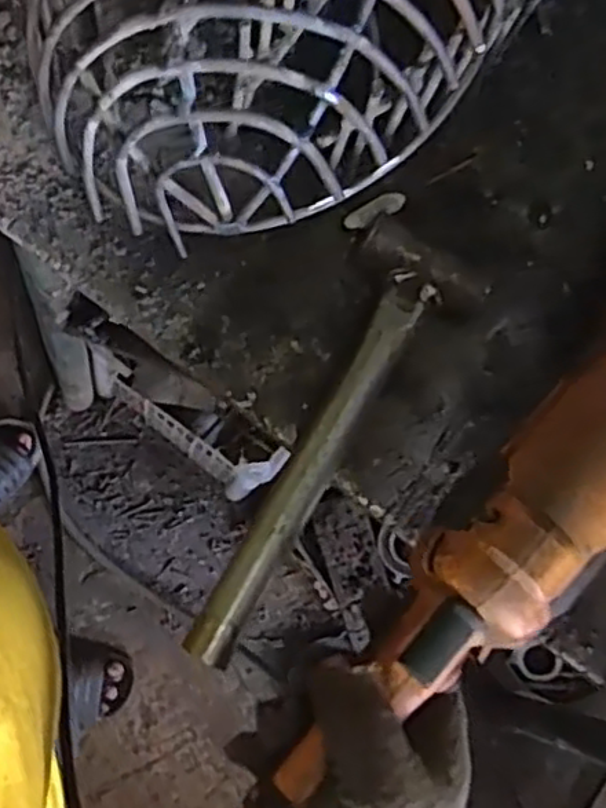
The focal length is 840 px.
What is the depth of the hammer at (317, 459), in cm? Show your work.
Edges: (458, 262), (186, 650)
Physical span parallel to the image plane ≈ 24.0 cm
Span in pixels = √((458 - 186)² + (650 - 262)²) = 474 px
Depth = focal length × physical span / span in pixels = 840 × 24.0 / 474 = 42.5 cm
